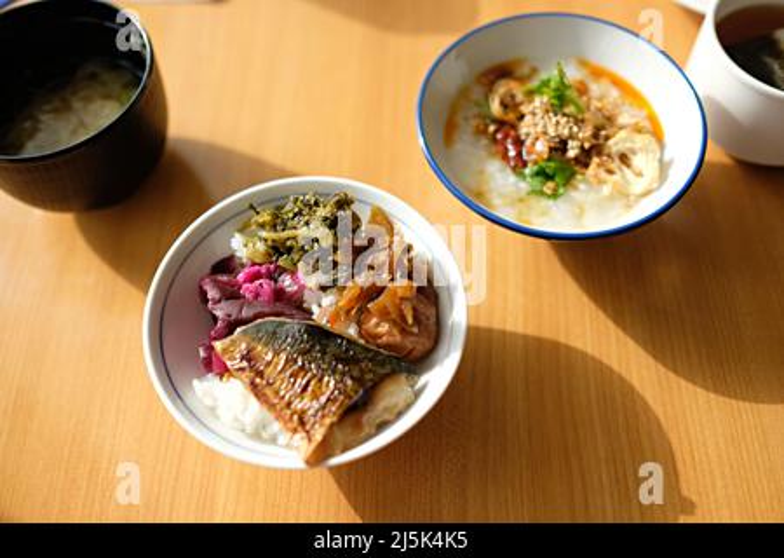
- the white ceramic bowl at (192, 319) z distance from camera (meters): 0.432
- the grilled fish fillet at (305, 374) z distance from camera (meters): 0.398
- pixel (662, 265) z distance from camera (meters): 0.484
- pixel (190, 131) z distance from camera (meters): 0.529
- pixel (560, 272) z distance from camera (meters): 0.481
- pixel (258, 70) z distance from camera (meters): 0.549
